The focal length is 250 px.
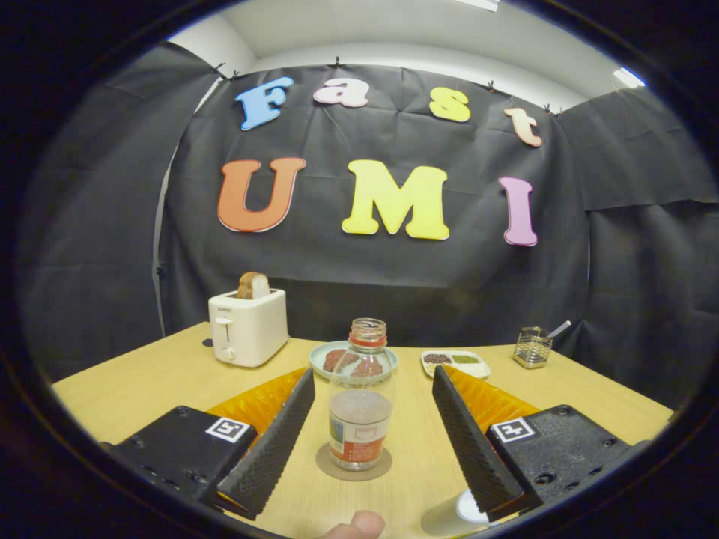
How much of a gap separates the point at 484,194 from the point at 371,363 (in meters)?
0.83

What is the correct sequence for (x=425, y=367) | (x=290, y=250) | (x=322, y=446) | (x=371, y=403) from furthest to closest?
(x=290, y=250)
(x=425, y=367)
(x=322, y=446)
(x=371, y=403)

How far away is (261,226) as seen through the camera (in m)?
0.73

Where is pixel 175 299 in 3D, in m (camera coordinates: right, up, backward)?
(-0.695, -0.120, -0.728)

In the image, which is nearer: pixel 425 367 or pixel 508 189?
pixel 425 367

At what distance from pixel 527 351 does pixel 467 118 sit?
3.414 feet

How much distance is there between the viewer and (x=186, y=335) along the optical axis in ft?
1.84

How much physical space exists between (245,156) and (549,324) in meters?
1.40

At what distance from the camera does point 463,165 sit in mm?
778

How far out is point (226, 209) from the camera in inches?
28.73

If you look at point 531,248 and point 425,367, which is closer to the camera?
point 425,367

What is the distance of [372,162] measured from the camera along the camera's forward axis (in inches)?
30.11

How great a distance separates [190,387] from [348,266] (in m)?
0.56

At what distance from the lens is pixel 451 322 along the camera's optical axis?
0.74 meters

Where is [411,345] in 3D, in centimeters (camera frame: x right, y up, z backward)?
(16.3, -27.5, -73.0)

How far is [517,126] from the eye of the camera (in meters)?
0.78

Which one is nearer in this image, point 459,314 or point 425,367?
point 425,367

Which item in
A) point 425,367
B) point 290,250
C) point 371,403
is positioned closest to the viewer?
point 371,403

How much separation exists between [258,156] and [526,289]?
112.9cm

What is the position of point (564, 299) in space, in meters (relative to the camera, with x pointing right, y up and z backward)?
(0.847, -0.131, -0.750)

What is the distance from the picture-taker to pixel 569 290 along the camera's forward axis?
0.75 metres

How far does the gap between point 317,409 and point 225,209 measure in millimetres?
745

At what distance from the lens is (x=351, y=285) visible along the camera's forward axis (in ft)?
2.38
